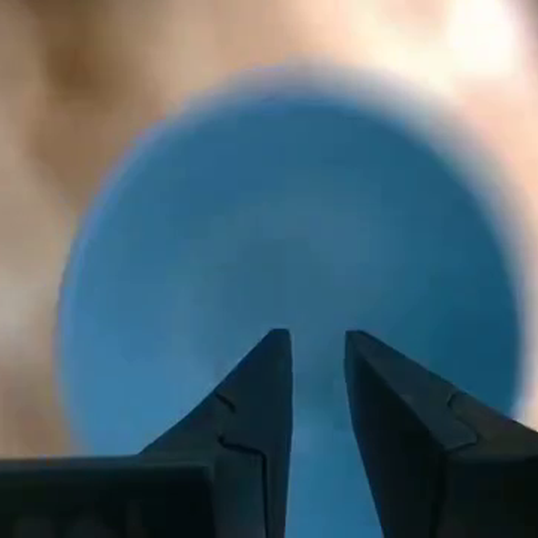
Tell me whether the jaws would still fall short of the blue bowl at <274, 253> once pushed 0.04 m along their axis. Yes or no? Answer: yes
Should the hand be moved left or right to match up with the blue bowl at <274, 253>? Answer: left
